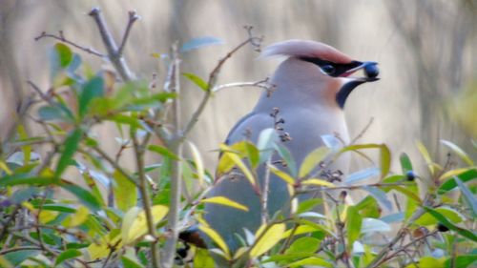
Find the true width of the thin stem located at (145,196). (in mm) 4 millimetres.
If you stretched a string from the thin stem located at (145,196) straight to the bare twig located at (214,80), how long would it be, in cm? 6.2 centimetres.
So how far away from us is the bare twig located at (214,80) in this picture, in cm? 60.1 centimetres.
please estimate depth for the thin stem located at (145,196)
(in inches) 22.6 inches.
